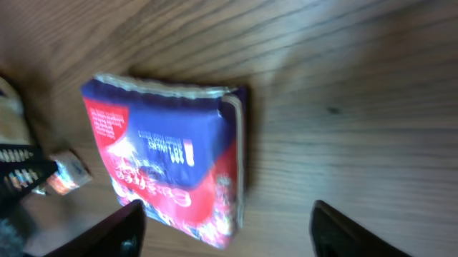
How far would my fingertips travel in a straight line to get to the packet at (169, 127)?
Around 7.4 centimeters.

